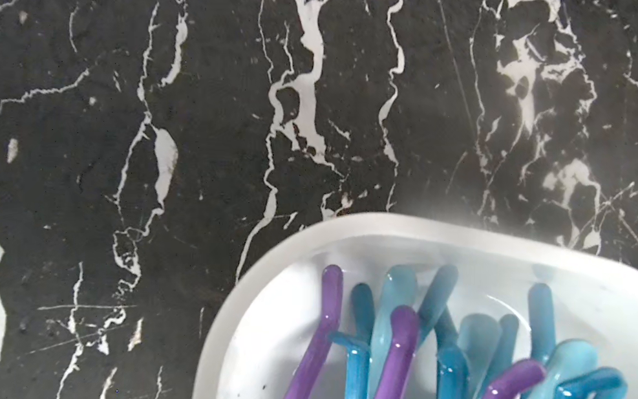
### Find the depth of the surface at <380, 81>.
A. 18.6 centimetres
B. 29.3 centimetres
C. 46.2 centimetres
A.

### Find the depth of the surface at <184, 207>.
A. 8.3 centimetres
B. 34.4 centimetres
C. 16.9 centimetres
C.

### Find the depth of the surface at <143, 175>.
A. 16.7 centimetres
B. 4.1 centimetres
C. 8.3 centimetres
A.

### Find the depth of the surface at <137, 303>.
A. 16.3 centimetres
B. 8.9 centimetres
A.

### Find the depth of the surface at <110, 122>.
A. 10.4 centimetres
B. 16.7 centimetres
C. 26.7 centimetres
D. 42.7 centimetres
B.

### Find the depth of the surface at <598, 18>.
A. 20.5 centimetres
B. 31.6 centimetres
A.

